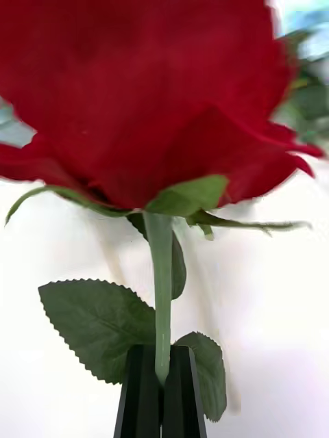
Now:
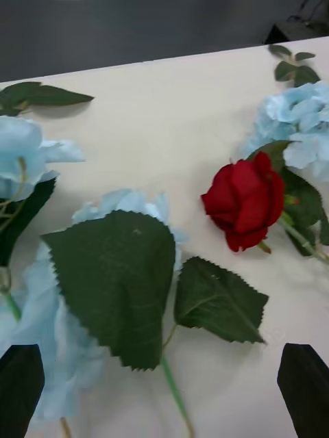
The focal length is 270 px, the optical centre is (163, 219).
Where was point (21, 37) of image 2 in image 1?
out of view
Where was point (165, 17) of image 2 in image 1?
out of view
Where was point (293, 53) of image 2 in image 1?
out of view
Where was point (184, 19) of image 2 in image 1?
out of view
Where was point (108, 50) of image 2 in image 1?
out of view
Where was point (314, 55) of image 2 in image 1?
out of view
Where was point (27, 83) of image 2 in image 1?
out of view
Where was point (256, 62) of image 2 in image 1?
out of view
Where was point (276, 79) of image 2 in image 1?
out of view
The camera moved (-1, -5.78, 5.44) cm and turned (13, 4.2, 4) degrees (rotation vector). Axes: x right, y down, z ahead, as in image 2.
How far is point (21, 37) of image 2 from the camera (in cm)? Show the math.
In image 1: out of view, so can't triangulate
Estimated depth ≈ 153.4 cm
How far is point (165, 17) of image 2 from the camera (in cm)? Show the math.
In image 1: out of view, so can't triangulate
Estimated depth ≈ 199.7 cm
